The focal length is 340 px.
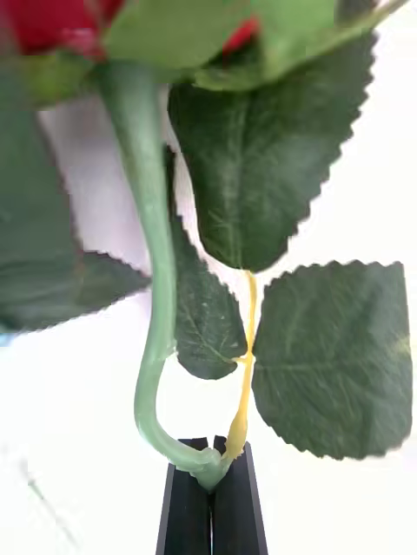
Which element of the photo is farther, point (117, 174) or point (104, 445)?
point (104, 445)

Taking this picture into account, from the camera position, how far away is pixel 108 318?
0.12 metres

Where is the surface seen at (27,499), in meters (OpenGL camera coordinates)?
(-0.099, -0.124, -0.189)

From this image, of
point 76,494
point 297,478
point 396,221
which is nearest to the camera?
point 396,221

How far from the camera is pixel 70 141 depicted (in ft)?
0.32

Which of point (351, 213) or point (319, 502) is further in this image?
point (319, 502)

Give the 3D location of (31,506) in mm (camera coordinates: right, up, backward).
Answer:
(-98, -131, -192)

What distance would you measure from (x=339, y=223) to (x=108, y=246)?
7.1 cm

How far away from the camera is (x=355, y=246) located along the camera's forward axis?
101 millimetres

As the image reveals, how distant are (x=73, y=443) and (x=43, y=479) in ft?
0.13

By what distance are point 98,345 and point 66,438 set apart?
6.3 centimetres

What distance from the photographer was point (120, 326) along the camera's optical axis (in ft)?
0.41

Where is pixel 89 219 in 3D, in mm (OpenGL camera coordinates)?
(-36, 18, -107)

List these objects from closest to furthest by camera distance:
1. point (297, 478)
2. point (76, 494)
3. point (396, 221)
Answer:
point (396, 221) < point (297, 478) < point (76, 494)

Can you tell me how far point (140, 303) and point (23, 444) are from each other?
0.11 m

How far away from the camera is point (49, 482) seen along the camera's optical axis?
0.18 metres

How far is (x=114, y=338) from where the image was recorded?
0.13m

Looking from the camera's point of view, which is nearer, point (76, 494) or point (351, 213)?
point (351, 213)

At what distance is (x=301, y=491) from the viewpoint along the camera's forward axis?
156 mm

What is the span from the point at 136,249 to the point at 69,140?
0.121ft

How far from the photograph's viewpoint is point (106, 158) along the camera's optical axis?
0.10 meters

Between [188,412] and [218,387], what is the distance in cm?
2.0

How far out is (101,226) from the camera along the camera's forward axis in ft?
0.35
